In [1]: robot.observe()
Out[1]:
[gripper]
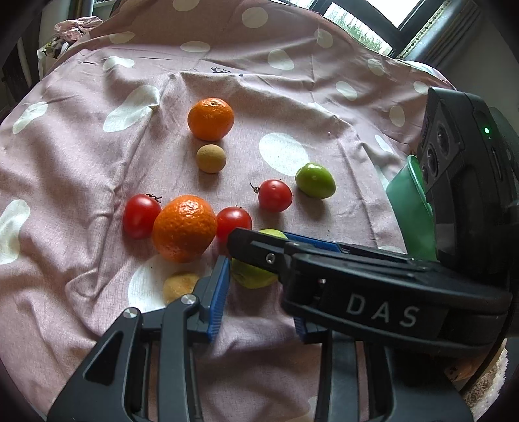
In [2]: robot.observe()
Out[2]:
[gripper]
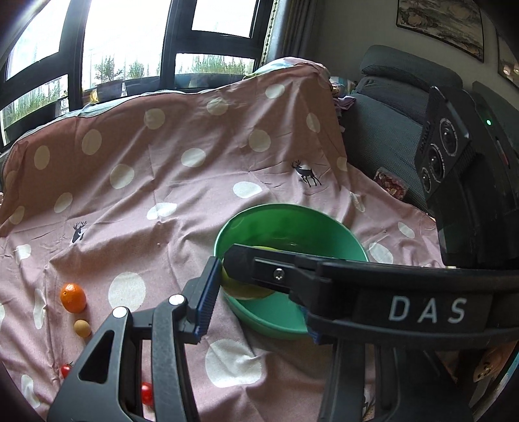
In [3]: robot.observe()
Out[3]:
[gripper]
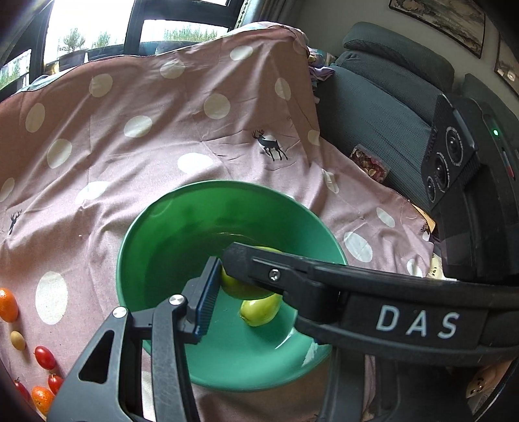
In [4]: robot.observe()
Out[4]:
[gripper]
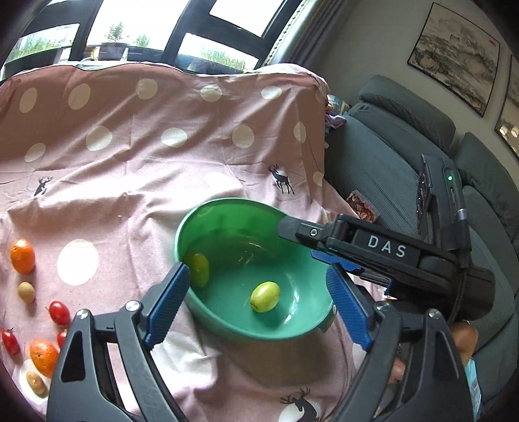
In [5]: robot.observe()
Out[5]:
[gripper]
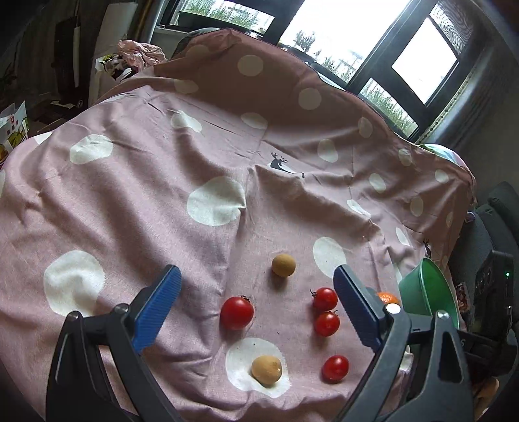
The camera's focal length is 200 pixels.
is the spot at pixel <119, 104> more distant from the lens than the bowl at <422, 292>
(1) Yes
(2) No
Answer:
1
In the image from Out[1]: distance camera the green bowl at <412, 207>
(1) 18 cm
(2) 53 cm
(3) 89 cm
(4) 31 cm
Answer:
1
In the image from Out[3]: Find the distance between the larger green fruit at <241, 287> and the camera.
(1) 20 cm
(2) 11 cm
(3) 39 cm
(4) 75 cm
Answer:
2
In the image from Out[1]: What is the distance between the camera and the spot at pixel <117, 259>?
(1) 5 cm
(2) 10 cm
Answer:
2
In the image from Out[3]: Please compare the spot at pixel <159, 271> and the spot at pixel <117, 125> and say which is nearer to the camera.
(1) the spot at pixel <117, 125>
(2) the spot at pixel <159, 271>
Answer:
2
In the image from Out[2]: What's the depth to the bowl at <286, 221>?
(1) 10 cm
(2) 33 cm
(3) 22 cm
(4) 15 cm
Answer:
2
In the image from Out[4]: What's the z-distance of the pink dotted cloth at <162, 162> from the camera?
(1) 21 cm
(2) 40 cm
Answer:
2
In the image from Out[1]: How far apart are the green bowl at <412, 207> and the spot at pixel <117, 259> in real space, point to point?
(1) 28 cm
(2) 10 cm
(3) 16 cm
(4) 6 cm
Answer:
1
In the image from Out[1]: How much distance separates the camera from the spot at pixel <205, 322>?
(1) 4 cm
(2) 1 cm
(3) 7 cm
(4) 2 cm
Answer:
3
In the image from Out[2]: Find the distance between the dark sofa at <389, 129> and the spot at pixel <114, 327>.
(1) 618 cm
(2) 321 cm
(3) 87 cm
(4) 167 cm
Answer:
3
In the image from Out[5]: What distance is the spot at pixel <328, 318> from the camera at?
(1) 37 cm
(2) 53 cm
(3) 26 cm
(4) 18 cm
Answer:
4
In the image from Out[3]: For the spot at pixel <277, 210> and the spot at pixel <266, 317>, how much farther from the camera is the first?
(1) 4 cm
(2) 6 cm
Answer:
2
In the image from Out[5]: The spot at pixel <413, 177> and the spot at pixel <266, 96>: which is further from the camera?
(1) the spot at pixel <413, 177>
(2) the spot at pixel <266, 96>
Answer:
1
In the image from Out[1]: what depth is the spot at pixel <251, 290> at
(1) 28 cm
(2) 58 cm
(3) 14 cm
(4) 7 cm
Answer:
3
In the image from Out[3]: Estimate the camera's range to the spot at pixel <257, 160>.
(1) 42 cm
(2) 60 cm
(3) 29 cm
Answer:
1
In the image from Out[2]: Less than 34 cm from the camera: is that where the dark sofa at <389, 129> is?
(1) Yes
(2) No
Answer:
2
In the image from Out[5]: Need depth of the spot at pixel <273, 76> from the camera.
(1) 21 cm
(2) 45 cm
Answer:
2
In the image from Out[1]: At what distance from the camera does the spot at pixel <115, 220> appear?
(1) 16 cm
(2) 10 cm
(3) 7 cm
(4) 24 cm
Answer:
2
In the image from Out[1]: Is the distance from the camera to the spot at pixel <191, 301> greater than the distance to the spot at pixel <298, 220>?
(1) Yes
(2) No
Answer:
2
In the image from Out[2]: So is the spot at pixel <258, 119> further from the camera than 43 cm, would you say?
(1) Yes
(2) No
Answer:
1
